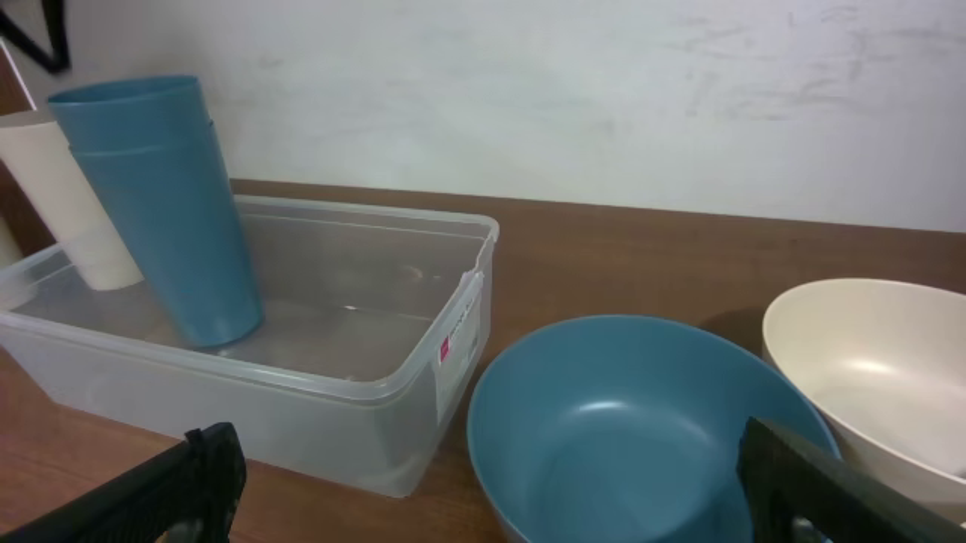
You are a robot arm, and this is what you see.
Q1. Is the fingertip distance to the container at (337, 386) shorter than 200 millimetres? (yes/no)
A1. yes

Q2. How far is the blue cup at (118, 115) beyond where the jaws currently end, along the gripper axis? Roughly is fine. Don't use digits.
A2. two hundred thirty-four millimetres

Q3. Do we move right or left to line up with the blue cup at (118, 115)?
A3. left

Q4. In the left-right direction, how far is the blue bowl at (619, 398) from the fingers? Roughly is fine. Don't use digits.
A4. right eighty-nine millimetres

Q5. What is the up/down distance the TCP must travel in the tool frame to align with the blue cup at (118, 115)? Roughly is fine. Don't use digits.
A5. up thirty-four millimetres

